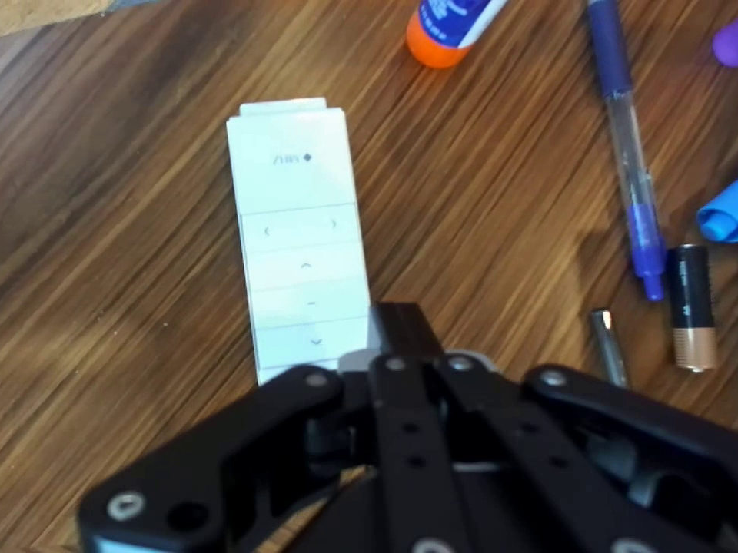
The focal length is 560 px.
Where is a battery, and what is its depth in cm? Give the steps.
Position in the image: (692, 307)
Edge pixels: (686, 244), (697, 372)
Apparent span = √((697 - 686)² + (372 - 244)²) = 128 px
Real span ≈ 4.9 cm
Depth = focal length · real span / apparent span = 560 · 4.9 / 128 = 21.4 cm
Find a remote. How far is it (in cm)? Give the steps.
Position in the image: (302, 253)
Edge pixels: (240, 245), (360, 230)
Apparent span = √((360 - 240)² + (245 - 230)²) = 121 px
Real span ≈ 4.4 cm
Depth = focal length · real span / apparent span = 560 · 4.4 / 121 = 20.4 cm
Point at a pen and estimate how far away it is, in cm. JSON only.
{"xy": [629, 145], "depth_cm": 22.6}
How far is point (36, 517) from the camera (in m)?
0.198
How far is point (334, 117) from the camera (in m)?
0.208
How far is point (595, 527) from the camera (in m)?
0.072
